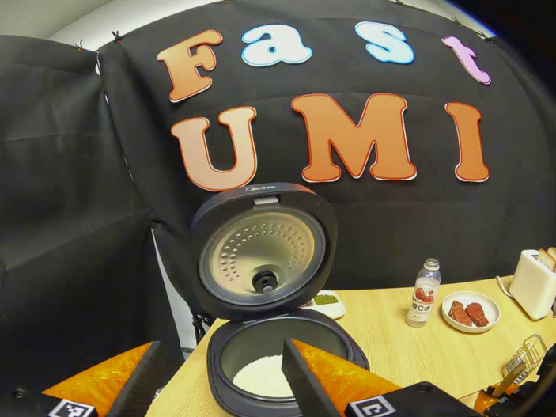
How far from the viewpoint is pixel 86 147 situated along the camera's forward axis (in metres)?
0.70

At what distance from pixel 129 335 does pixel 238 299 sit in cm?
64.0

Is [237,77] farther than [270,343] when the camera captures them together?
Yes

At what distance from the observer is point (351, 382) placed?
89 millimetres

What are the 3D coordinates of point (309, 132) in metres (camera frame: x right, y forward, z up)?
(0.107, 0.751, 0.266)

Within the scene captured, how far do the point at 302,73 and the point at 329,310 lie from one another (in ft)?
2.65

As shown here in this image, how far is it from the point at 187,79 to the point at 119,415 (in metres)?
1.03

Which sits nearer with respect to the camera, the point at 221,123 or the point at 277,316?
the point at 277,316

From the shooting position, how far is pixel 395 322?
0.55 meters

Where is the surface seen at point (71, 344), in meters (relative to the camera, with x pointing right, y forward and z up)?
(-0.569, 0.434, -0.436)

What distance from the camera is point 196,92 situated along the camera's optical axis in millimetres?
805

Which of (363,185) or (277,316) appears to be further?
(363,185)

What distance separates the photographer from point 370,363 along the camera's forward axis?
0.41 m

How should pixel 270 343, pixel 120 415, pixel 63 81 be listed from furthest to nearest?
1. pixel 63 81
2. pixel 270 343
3. pixel 120 415

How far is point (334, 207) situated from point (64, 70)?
1212 millimetres

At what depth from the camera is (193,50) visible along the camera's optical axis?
77.0 centimetres

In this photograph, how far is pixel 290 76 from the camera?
72.9 centimetres

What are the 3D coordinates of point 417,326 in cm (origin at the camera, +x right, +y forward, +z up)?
(38.0, 50.8, -31.1)

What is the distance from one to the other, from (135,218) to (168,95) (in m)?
0.58

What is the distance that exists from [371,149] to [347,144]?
7.6 centimetres

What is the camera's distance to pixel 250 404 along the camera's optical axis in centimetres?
22.0

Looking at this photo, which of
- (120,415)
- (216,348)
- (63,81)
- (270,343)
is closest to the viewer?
(120,415)

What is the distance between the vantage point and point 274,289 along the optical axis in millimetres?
410
